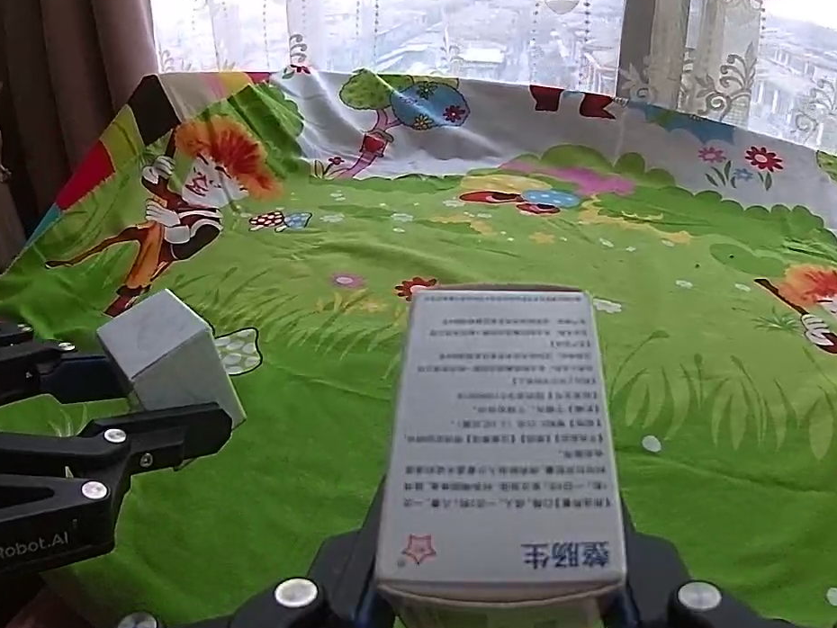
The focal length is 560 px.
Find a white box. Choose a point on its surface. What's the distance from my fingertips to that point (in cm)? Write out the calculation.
Where the fingertips would meet: pixel (505, 497), depth ≈ 12.9 cm
White box: pixel (499, 538), depth ≈ 8.1 cm
Ahead = object depth − fingertip depth = 8.1 − 12.9 = -4.8 cm
Right of the fingertips ≈ -0.1 cm
Down from the fingertips ≈ -0.7 cm
Straight-line distance = √(ahead² + right² + down²) = √((-4.8)² + (-0.1)² + (-0.7)²) = 4.9 cm
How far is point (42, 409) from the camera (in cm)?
26.6
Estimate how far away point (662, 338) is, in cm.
34.6
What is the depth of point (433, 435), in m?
0.094
